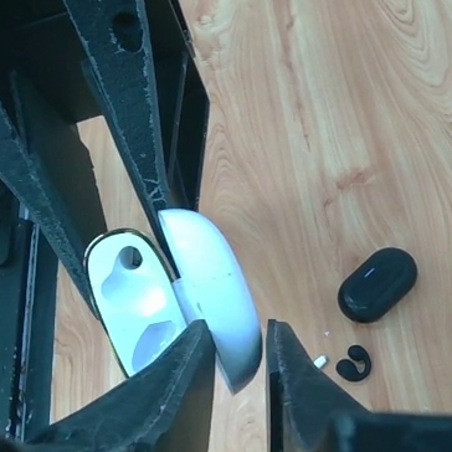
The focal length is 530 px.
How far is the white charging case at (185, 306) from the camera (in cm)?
14.9
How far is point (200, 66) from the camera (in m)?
0.566
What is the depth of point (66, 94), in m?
0.178
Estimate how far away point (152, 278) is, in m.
0.146
